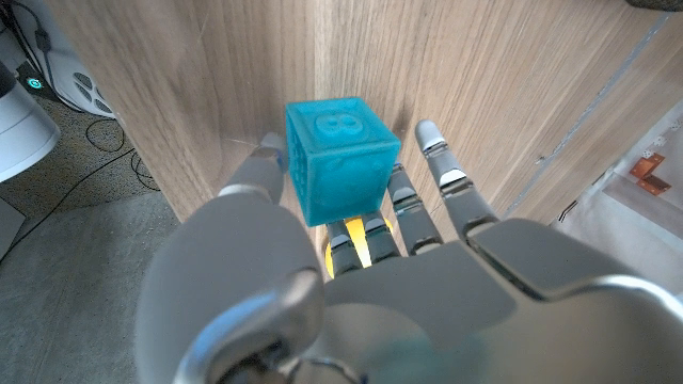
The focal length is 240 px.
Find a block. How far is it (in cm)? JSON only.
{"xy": [340, 158], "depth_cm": 12.7}
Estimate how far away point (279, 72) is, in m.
0.14
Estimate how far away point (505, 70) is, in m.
0.20
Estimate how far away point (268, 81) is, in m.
0.14
